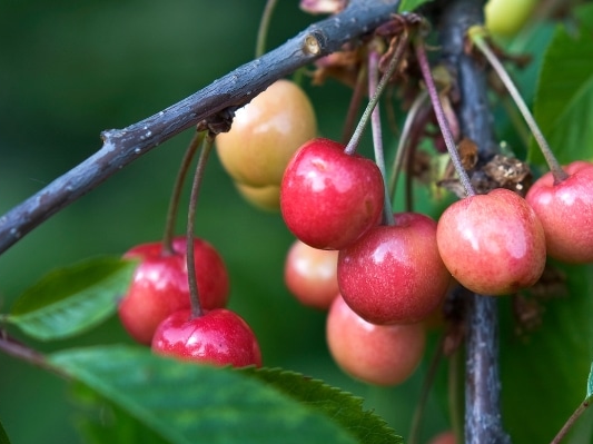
Q: How distant is the cluster of cherries @ x=176, y=313 from the green leaf @ x=72, y=298?
1) 2.3 centimeters
2) 5.0 centimeters
A: 2)
Q: I want to know how far the unripe cherry @ x=492, y=243 is from the camera.
1) 13.9 centimeters
2) 7.5 centimeters
3) 25.8 centimeters
A: 3)
Q: I need to know which of the cherry stem @ x=193, y=223 and the green leaf @ x=72, y=298 is farther from the camera.
1) the cherry stem
2) the green leaf
A: 1)
Q: depth of the cluster of cherries @ x=176, y=313
1) 6.3 centimeters
2) 59.8 centimeters
3) 13.4 centimeters
4) 28.3 centimeters
A: 4)
Q: Depth of the spot at pixel x=275, y=112 minus depth of the cherry @ x=329, y=195?
1) 7.3 centimeters
2) 4.5 centimeters
A: 2)
Q: What is the Euclidean distance between the cherry @ x=329, y=195 and the spot at pixel x=455, y=235?
1) 8.7 centimeters
2) 4.7 centimeters
3) 16.1 centimeters
4) 2.5 centimeters
A: 4)
Q: Distance of the spot at pixel x=471, y=208 from the lens?
1) 36.8 centimeters
2) 26.1 centimeters
A: 2)
Q: What's the distance between the unripe cherry @ x=492, y=243 and the cherry stem @ x=193, y=223?
1) 3.1 centimeters
2) 1.5 centimeters
3) 6.3 centimeters
4) 13.1 centimeters
A: 3)
